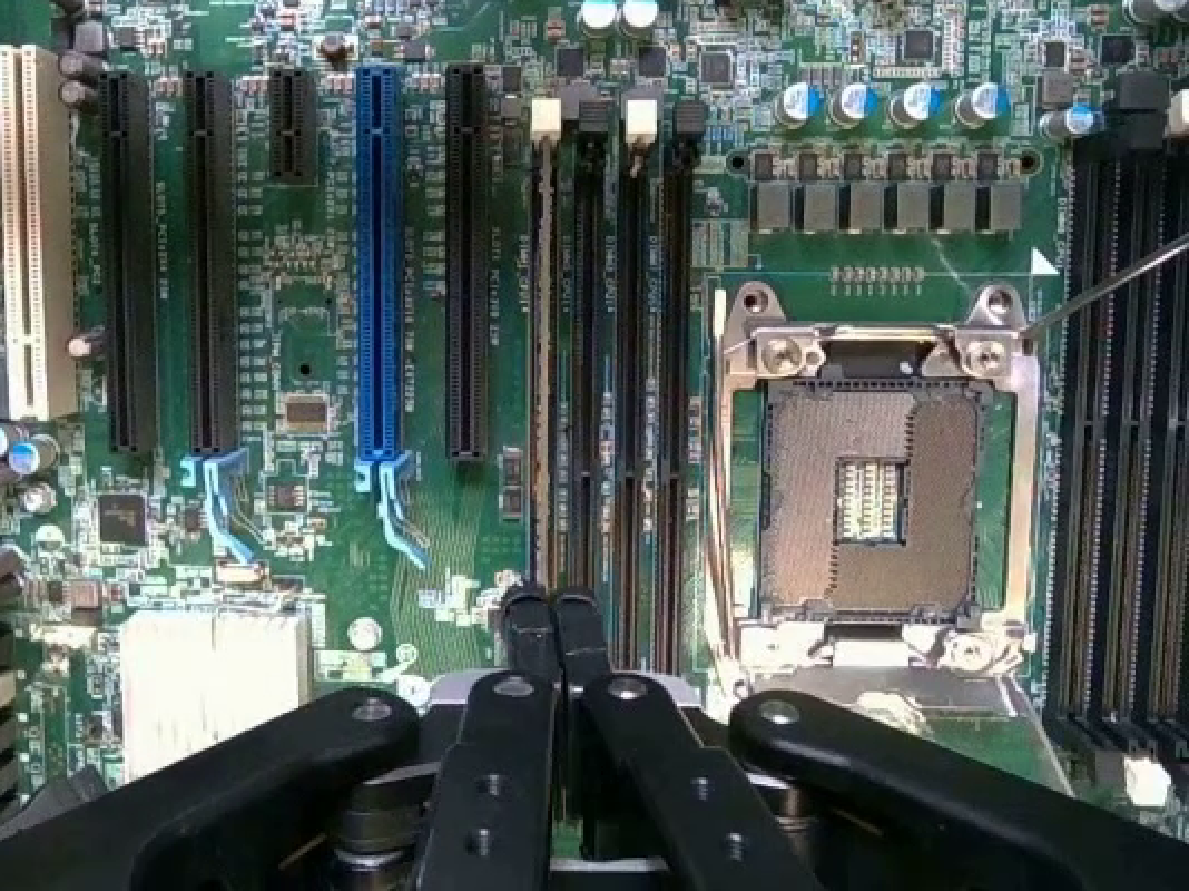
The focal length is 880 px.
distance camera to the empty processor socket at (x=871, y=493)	207 millimeters.
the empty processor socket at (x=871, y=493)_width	49 millimeters.
